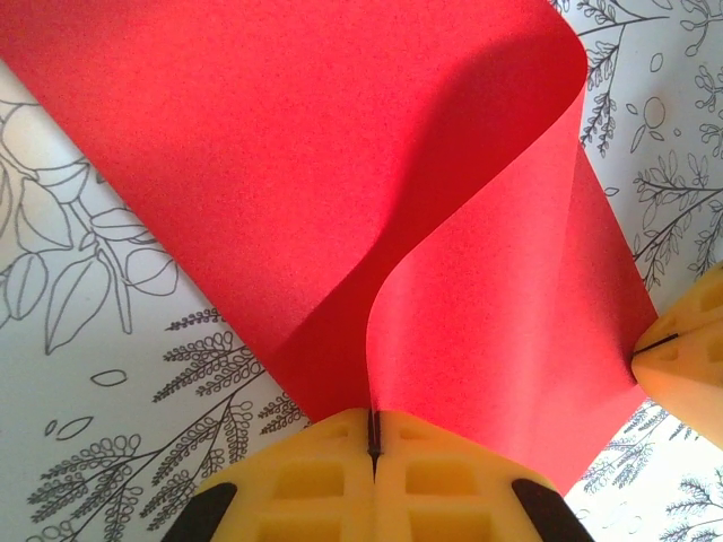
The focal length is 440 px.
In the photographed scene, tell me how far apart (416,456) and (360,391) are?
0.091ft

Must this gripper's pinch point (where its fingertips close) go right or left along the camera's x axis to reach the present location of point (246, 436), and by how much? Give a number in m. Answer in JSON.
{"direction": "left", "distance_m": 0.026}

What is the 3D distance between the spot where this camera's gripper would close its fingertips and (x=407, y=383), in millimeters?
13

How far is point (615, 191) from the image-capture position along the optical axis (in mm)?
123

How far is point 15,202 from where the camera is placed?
0.233 feet

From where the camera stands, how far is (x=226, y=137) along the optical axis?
81 millimetres

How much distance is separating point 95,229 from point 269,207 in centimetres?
3.0

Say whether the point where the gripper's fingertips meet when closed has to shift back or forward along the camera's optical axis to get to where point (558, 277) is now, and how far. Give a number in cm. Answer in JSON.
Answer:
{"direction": "forward", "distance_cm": 2.2}

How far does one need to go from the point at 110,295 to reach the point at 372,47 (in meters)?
0.070

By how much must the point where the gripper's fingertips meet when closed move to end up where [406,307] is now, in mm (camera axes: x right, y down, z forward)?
(7, -26, 4)

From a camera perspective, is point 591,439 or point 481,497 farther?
point 591,439

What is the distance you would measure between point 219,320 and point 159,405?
0.76 inches

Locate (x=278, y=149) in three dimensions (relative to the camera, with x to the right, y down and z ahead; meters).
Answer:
(-0.017, -0.024, 0.085)

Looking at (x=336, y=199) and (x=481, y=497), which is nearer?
(x=481, y=497)

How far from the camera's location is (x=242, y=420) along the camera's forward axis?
89mm

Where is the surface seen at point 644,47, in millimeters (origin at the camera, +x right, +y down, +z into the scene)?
(78, -63, 122)

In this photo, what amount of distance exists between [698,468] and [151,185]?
19.1 cm

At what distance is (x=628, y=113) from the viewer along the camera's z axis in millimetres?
122

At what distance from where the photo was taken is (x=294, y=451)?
7.2cm

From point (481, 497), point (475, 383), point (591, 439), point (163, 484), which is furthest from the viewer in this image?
point (591, 439)

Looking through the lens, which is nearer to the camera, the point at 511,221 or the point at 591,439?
the point at 511,221

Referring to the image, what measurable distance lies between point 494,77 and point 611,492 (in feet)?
0.420

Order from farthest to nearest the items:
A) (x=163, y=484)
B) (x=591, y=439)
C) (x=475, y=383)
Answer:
1. (x=591, y=439)
2. (x=475, y=383)
3. (x=163, y=484)

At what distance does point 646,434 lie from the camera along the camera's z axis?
139mm

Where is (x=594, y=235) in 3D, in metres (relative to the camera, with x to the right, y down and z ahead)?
(0.063, -0.010, 0.121)

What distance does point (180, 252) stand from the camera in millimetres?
81

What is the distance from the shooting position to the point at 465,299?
102 mm
